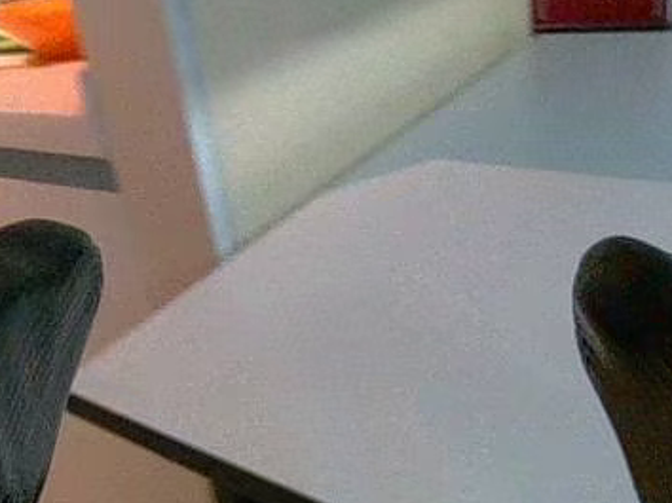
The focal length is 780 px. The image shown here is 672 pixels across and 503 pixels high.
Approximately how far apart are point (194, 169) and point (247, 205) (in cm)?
5.0

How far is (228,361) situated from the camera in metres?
0.382

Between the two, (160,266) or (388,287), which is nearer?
(388,287)

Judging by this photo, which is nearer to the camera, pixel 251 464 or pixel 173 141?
pixel 251 464

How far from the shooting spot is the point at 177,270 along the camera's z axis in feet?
1.768

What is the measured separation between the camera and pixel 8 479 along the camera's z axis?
71 mm

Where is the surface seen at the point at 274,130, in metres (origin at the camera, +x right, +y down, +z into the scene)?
(-0.043, -0.084, 0.527)

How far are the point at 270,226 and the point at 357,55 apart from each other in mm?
159

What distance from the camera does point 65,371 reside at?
8.4cm

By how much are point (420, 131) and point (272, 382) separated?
31.3cm

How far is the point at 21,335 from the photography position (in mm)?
73

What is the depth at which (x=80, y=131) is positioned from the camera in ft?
1.741

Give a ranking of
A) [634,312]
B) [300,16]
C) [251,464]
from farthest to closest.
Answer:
1. [300,16]
2. [251,464]
3. [634,312]

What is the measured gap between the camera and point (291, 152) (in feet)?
1.783

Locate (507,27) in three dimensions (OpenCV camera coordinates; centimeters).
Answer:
(18.4, -24.2, 83.5)

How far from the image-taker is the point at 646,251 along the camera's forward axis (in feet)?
0.316

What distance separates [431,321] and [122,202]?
0.867 feet

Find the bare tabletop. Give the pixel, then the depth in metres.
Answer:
(422, 316), 0.390 metres
